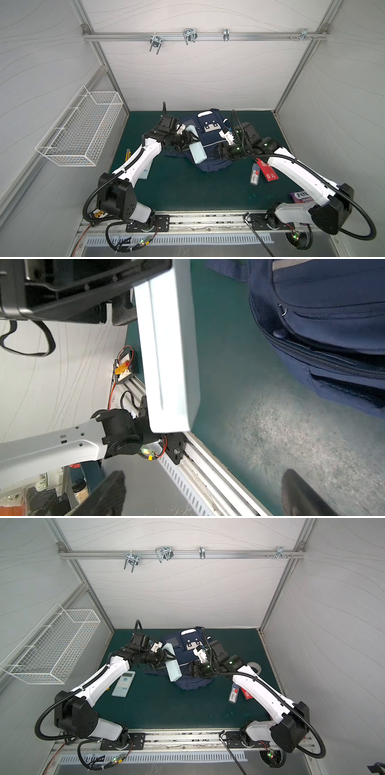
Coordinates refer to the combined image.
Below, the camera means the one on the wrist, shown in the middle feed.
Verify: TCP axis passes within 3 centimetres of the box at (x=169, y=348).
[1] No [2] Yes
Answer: [1]
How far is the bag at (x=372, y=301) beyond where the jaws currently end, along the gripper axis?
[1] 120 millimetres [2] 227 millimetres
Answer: [1]
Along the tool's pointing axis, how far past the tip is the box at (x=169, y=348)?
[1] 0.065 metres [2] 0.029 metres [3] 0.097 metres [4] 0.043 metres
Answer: [1]
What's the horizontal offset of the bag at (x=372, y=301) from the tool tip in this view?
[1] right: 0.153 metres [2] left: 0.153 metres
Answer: [1]
